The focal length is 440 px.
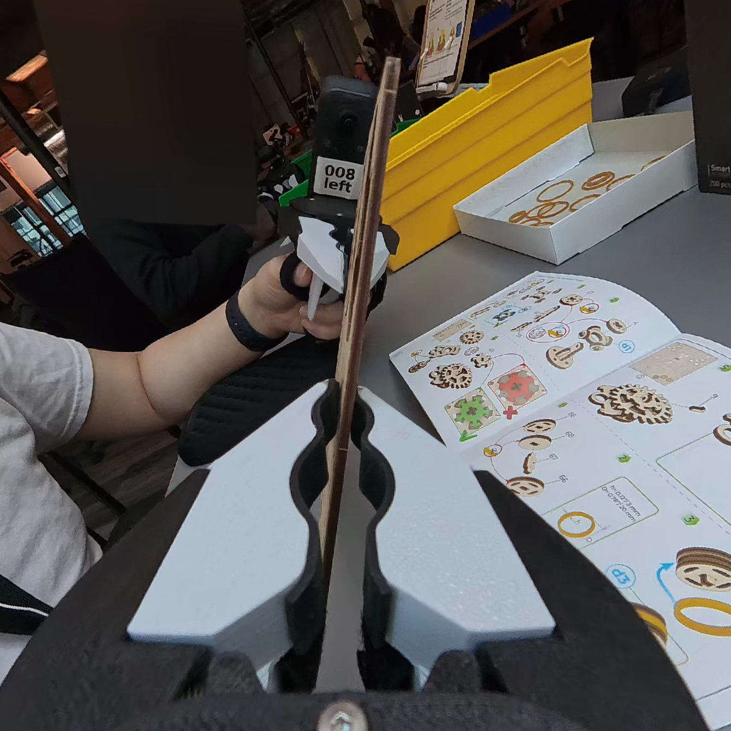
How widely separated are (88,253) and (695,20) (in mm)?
1486

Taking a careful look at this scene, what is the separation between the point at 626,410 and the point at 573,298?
10.2 cm

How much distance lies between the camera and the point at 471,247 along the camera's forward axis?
19.65 inches

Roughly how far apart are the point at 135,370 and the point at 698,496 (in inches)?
20.56

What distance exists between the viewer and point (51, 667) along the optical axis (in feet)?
0.17

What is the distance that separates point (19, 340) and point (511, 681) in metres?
0.51

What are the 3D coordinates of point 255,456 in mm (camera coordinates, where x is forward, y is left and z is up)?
(97, 25, -22)

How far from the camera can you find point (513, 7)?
3.74 m

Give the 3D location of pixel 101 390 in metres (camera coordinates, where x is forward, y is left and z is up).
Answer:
(0.465, 0.286, -0.032)

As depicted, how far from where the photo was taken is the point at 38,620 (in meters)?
0.26

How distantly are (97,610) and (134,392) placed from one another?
19.24 inches

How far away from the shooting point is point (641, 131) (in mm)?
468

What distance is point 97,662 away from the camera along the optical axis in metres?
0.05

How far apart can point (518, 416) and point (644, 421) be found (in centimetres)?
6.2

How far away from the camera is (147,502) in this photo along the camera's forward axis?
0.61m

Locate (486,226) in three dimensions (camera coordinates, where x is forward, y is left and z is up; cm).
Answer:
(46.3, -11.7, 13.0)

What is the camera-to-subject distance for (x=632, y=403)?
224 millimetres

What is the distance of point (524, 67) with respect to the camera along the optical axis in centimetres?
60.6
